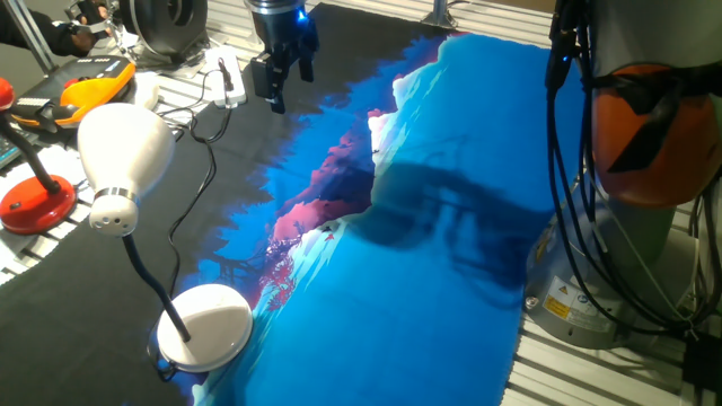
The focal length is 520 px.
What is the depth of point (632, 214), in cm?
52.0
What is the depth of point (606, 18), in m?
0.476
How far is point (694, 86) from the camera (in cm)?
44.8
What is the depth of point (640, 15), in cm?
44.9
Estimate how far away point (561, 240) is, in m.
0.703
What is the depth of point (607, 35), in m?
0.480
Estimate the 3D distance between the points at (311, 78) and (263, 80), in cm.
13.3
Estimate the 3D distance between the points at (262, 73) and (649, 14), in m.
0.478
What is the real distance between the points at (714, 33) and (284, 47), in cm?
51.7
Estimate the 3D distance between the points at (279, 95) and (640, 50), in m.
0.482
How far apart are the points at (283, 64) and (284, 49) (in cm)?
2.2
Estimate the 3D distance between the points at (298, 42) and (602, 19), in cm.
42.8
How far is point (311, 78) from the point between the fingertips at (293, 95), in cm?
4.5
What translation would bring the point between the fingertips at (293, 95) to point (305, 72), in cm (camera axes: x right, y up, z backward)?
1.7, 4.0, -1.5
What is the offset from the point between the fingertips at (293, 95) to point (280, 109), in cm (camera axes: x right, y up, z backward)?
-1.6, -3.0, 3.6
